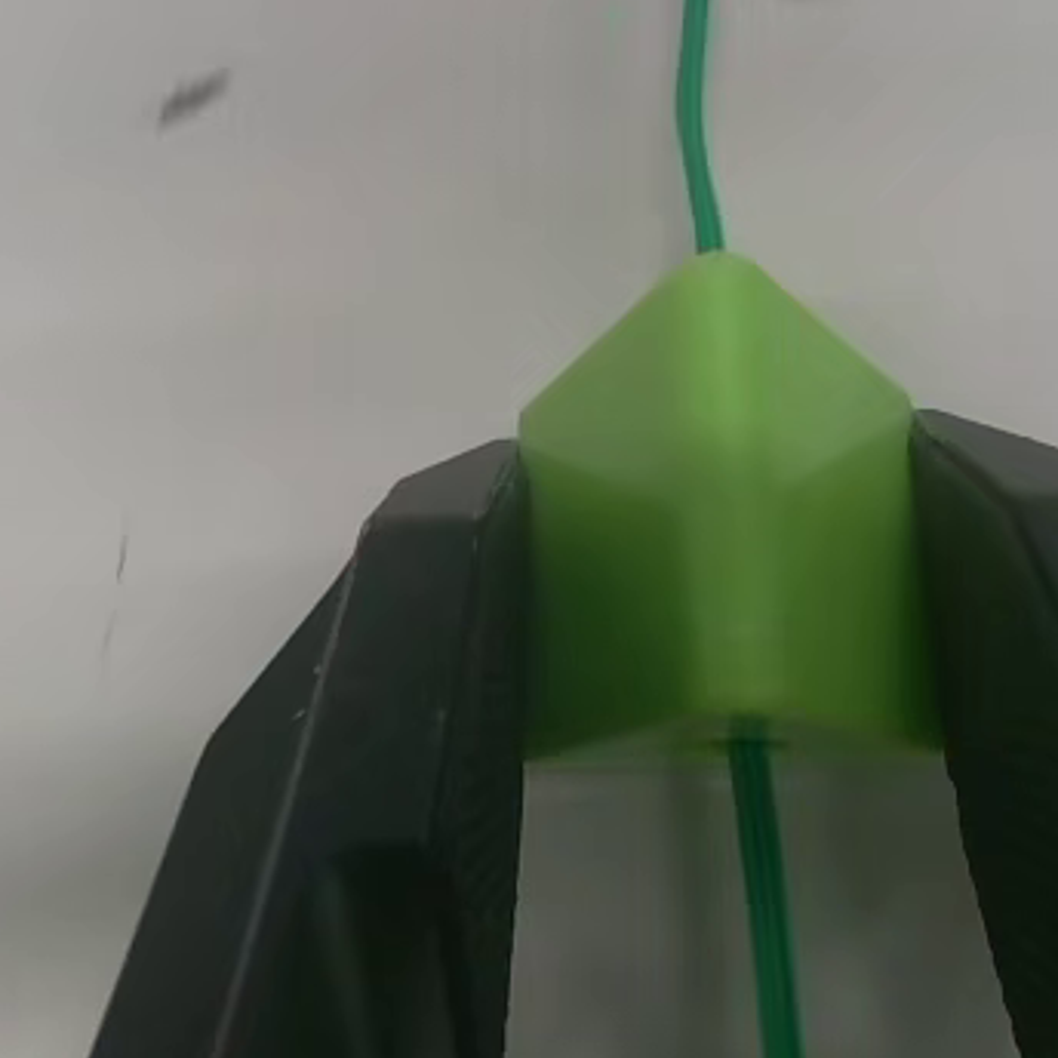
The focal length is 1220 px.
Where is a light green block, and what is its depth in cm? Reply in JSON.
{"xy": [715, 453], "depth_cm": 7.9}
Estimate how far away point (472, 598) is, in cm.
7.0
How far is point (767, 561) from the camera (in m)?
0.076
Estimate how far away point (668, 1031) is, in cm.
8.6
